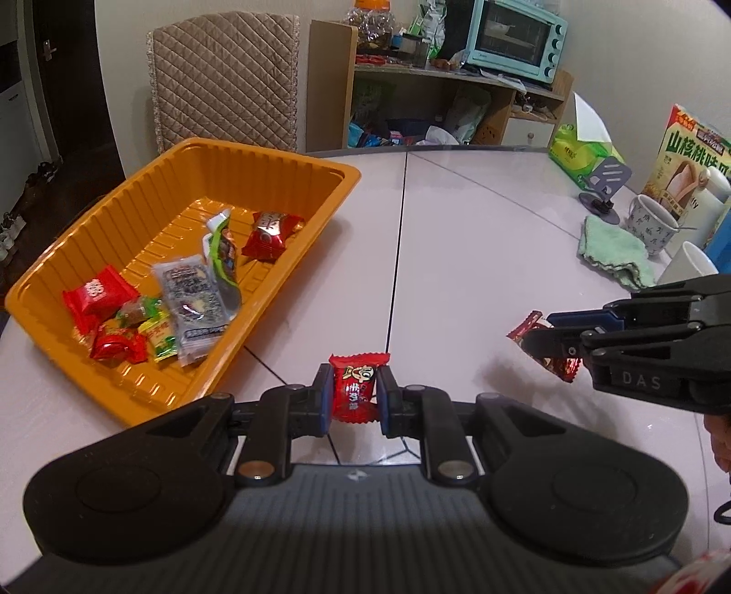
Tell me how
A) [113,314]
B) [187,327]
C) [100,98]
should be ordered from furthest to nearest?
[100,98] → [113,314] → [187,327]

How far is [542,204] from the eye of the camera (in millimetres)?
438

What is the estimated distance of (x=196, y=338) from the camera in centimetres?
21.0

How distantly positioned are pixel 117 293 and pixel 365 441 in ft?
0.753

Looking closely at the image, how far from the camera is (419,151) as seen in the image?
1.640ft

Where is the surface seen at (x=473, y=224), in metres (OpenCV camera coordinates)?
(0.137, -0.075, 0.377)

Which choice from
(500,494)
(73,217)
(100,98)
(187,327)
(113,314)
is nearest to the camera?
(500,494)

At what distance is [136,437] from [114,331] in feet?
0.662

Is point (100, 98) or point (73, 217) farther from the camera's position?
point (100, 98)

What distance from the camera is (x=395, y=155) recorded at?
48.0cm

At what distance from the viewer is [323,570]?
1.42 inches

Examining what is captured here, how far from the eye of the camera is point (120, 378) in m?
0.203

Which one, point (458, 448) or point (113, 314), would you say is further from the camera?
point (113, 314)

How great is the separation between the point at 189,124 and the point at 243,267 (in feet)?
2.583

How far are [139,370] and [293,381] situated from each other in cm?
12.0

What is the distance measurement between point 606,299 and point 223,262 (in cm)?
39.7

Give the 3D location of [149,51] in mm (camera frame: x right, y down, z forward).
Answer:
(-552, -632, 615)

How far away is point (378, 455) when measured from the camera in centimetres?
19.8

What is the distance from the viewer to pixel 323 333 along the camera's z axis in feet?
0.848

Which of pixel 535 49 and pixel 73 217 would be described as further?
pixel 73 217

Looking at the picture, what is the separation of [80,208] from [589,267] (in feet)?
7.550

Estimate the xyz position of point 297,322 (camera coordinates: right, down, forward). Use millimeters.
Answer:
(-46, 26, 263)

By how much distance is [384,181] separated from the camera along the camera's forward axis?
42.1cm
